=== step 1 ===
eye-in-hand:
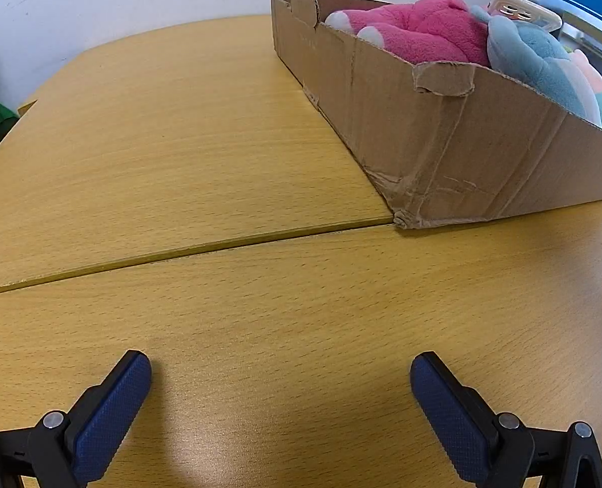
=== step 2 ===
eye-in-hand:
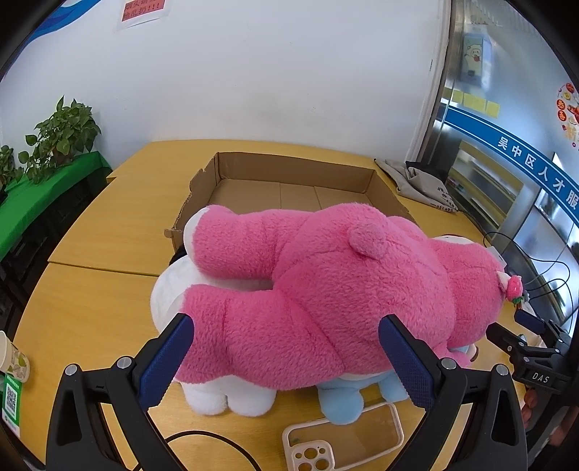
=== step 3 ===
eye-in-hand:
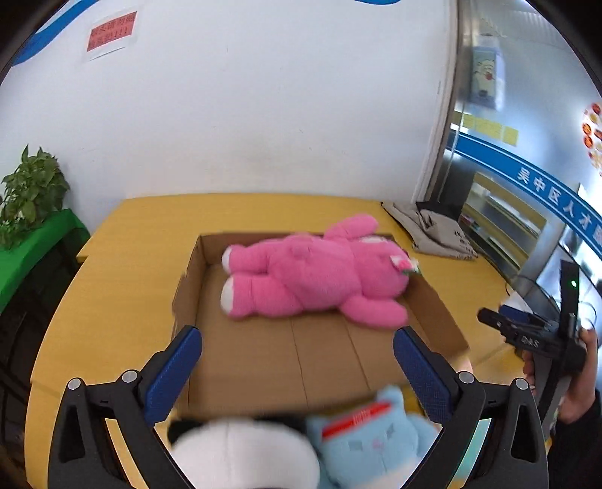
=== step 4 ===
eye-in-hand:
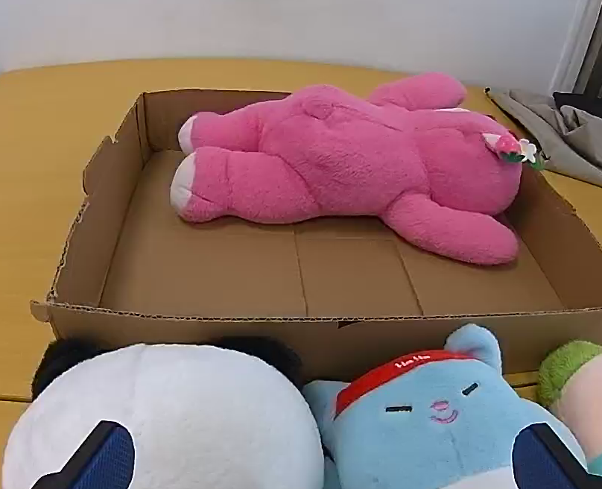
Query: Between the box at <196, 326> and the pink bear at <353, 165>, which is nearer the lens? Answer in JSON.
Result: {"answer": "box"}
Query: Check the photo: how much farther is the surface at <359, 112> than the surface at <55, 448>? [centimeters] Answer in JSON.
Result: {"answer_cm": 27.4}
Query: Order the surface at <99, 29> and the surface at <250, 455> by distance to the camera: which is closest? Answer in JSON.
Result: {"answer": "surface at <250, 455>"}
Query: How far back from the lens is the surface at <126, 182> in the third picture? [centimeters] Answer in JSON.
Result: {"answer_cm": 71.1}
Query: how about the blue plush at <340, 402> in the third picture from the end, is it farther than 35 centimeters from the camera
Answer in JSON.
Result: {"answer": false}
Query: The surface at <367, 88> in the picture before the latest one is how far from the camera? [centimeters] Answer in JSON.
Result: {"answer_cm": 68.0}
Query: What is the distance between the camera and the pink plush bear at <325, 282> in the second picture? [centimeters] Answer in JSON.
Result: {"answer_cm": 14.2}
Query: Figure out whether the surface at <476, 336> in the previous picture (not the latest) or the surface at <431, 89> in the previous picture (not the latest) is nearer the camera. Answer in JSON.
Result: {"answer": "surface at <476, 336> in the previous picture (not the latest)"}
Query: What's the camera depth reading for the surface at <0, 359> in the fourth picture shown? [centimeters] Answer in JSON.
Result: {"answer_cm": 29.8}
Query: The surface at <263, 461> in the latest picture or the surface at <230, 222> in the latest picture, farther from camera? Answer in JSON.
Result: {"answer": "surface at <230, 222> in the latest picture"}
